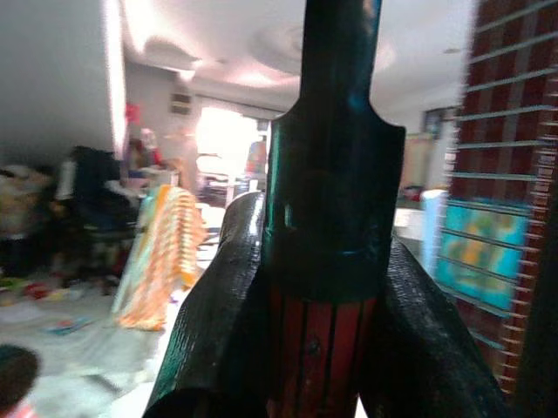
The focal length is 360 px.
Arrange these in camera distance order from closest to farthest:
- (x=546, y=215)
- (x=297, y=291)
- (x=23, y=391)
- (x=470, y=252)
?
(x=297, y=291)
(x=546, y=215)
(x=470, y=252)
(x=23, y=391)

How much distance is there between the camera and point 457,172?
1.954 feet

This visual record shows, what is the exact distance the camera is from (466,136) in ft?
1.892

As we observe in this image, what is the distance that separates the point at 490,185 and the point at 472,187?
0.031 metres

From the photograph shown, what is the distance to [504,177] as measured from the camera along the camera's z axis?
0.518 metres

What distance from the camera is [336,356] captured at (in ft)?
0.202

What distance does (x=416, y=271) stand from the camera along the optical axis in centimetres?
6.3

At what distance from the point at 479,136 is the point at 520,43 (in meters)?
0.134

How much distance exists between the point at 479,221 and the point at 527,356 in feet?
0.670

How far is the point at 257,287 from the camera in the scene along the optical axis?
60 millimetres

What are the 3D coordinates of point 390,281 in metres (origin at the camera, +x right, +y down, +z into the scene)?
(0.019, 0.013, 0.061)

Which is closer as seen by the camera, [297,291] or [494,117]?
[297,291]

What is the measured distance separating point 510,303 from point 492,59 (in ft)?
1.191

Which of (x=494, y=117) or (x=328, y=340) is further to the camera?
(x=494, y=117)

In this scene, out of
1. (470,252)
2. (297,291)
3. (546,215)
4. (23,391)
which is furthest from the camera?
(23,391)

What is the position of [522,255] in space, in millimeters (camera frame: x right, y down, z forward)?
(343, 67, 499)

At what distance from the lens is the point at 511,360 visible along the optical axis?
0.510 metres

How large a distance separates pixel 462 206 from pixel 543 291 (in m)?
0.164

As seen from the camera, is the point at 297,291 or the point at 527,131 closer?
the point at 297,291

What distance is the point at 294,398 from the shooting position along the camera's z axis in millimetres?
65

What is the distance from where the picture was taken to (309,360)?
0.062m

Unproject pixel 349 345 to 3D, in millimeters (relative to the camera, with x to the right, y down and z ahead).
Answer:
(12, 24, 61)

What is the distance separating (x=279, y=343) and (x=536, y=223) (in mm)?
552
